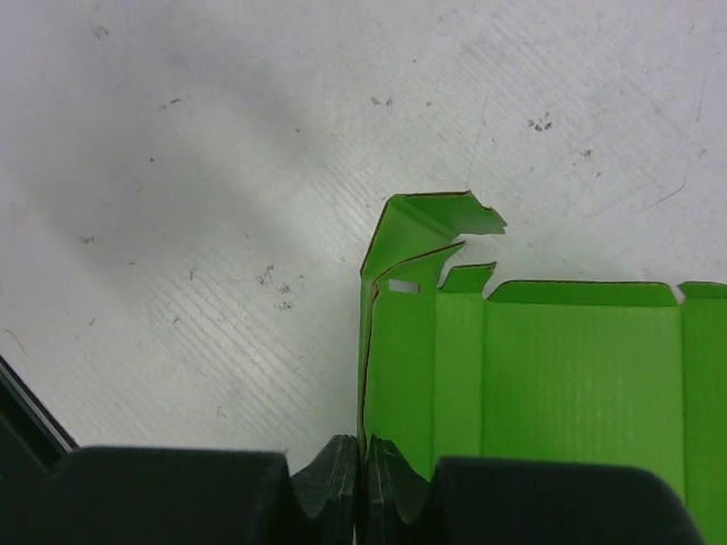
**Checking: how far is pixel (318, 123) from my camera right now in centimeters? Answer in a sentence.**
In this image, the depth of pixel (318, 123) is roughly 19.8cm.

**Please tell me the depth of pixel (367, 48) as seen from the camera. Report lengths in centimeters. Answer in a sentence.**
Relative to the camera, pixel (367, 48) sits at a depth of 19.7cm.

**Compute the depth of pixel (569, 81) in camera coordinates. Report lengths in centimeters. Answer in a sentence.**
Pixel (569, 81) is at a depth of 20.1cm.

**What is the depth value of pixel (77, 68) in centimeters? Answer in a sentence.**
The scene depth at pixel (77, 68) is 19.5cm.

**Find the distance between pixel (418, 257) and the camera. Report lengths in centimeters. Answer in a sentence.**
From the lens, pixel (418, 257) is about 20.6cm away.

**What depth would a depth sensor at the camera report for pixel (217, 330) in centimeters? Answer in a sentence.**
The scene depth at pixel (217, 330) is 20.2cm.

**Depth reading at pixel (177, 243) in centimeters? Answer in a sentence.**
Pixel (177, 243) lies at roughly 19.9cm from the camera.

